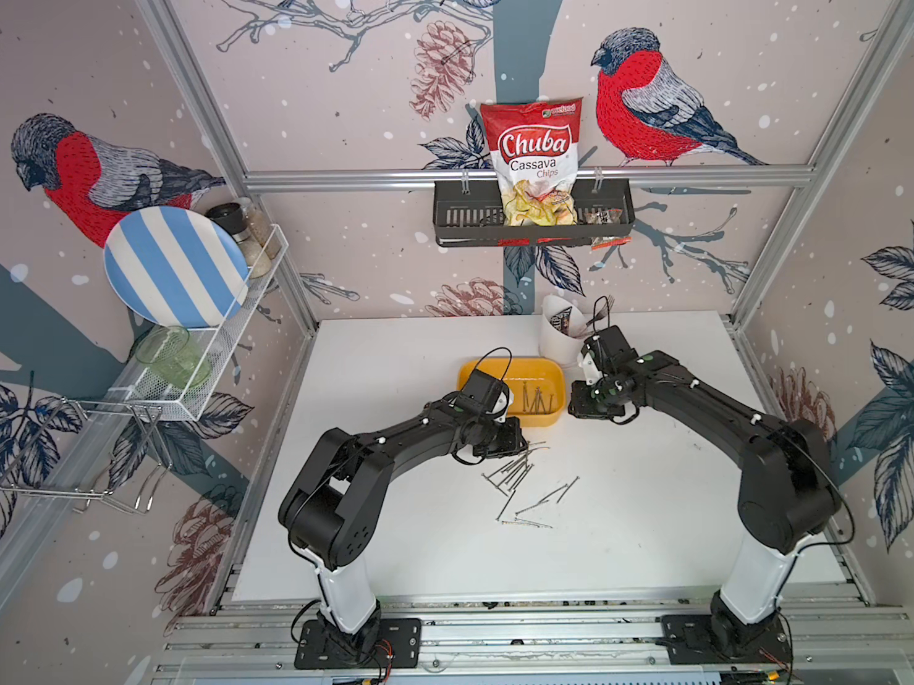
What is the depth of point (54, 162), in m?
0.59
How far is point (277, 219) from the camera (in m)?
1.05
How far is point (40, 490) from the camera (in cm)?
54.4
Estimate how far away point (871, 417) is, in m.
0.84
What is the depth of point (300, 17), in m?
0.76
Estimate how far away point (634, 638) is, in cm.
76.3
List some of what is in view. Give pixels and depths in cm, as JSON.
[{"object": "clear wire dish rack", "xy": [112, 449], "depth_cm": 67.3}, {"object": "steel nail bottom", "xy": [523, 522], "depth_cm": 88.9}, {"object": "dark lid spice jar", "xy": [240, 217], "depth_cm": 80.1}, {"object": "steel nail long diagonal", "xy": [541, 500], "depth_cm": 91.2}, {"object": "metal fork in cup", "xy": [604, 309], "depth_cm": 107.7}, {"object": "green glass bowl", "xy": [167, 349], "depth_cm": 70.1}]
